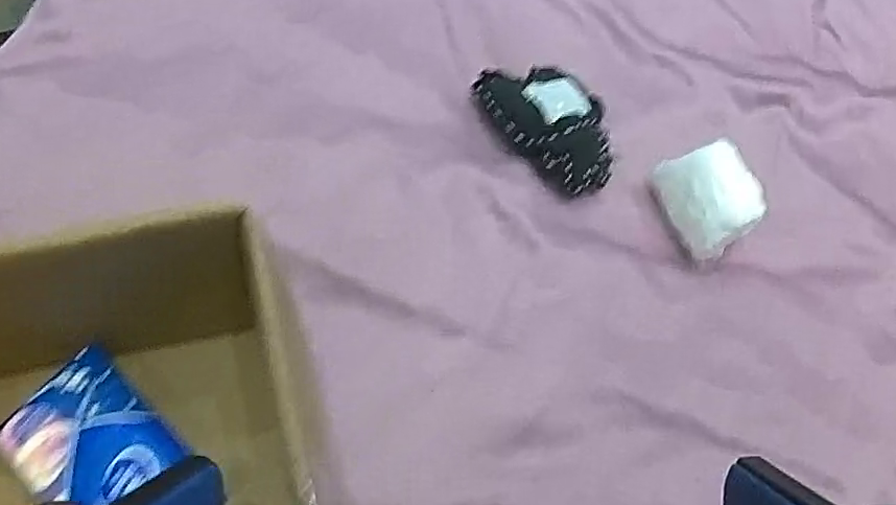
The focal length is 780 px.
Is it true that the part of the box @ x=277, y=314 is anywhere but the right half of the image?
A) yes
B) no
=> A)
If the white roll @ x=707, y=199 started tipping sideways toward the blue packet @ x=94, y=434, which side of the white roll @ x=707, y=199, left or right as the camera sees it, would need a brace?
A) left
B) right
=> A)
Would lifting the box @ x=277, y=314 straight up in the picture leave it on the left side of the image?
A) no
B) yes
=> B)
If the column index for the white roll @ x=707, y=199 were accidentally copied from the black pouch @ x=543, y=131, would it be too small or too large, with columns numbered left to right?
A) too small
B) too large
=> A)
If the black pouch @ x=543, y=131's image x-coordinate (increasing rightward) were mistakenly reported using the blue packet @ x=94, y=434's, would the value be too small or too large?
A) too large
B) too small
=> B)
